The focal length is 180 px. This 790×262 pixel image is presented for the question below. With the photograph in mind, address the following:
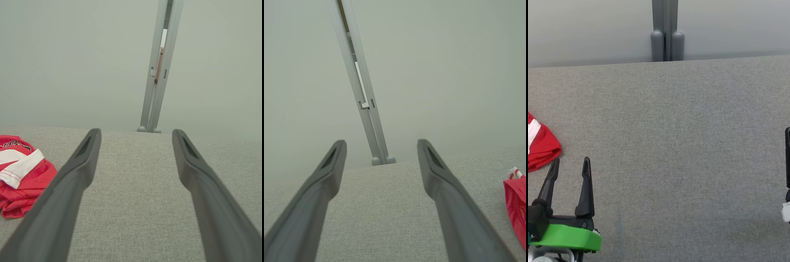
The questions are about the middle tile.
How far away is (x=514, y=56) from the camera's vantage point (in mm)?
648

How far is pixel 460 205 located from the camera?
0.072 meters

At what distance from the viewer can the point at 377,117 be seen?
74.4 centimetres

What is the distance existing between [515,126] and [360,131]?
61.5cm

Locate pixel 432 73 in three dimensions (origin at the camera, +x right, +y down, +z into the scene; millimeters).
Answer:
(136, -209, 675)

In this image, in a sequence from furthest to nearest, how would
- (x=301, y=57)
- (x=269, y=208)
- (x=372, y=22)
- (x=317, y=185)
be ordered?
(x=301, y=57)
(x=372, y=22)
(x=269, y=208)
(x=317, y=185)

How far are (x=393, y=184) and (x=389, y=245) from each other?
14.2cm

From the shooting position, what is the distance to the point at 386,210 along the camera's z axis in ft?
1.047

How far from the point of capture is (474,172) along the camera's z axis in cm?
38.5

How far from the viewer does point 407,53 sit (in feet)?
2.145

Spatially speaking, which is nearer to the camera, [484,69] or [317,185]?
[317,185]

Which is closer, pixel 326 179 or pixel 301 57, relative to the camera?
pixel 326 179

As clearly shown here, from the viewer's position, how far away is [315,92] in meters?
0.725

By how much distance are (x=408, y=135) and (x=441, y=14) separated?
1.467 feet

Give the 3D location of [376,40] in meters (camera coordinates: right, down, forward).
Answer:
(-0.066, -0.327, 0.641)

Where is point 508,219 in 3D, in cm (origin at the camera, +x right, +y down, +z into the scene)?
(15.9, 12.5, 26.6)

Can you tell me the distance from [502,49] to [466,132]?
12.50 inches

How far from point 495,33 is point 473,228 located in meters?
0.733

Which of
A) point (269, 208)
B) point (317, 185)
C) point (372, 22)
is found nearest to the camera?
point (317, 185)

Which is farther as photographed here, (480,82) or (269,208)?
(480,82)

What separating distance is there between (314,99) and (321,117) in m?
0.085

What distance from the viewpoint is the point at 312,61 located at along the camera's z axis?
68.2cm

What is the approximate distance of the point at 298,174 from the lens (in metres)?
0.874
